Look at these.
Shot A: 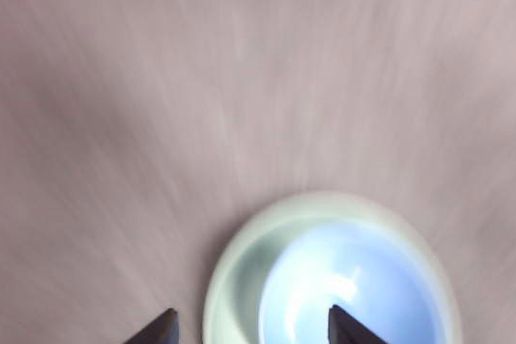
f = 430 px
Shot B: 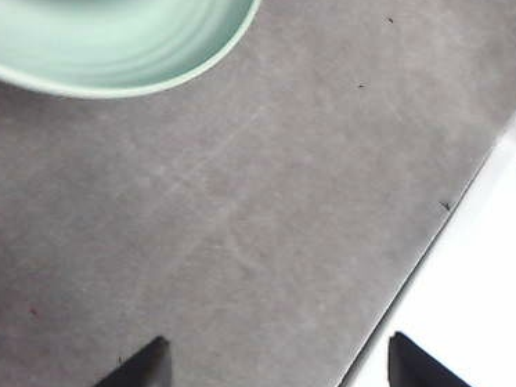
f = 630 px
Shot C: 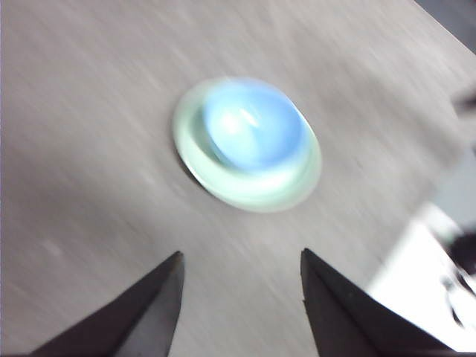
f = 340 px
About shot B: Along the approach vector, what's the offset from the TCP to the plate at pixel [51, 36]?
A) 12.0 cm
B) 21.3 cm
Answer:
B) 21.3 cm
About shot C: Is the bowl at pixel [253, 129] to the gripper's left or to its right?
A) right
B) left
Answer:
A) right
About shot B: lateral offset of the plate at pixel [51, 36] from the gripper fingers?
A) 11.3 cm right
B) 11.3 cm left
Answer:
B) 11.3 cm left
